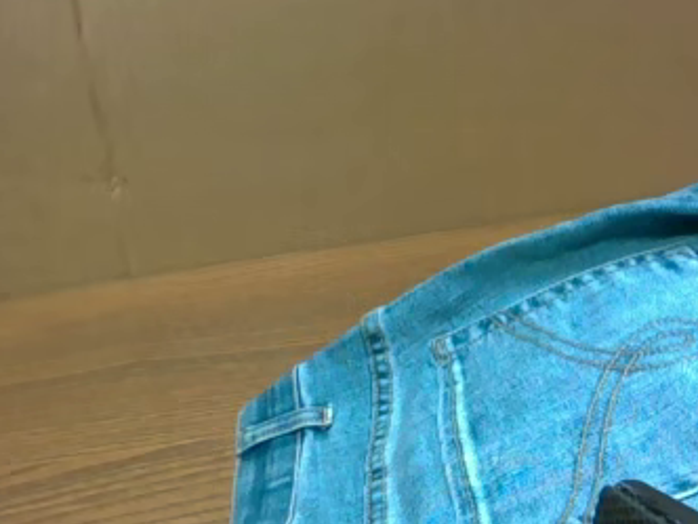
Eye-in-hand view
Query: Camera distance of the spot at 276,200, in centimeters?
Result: 62.4 centimeters.
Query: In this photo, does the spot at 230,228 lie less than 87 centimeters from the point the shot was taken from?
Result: yes
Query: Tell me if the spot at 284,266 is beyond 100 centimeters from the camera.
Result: no
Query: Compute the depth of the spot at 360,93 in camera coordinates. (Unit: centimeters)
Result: Looks like 60.2 centimeters.
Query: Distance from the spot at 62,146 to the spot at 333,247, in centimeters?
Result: Looks like 26.0 centimeters.
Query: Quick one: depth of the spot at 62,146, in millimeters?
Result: Roughly 574 millimeters.
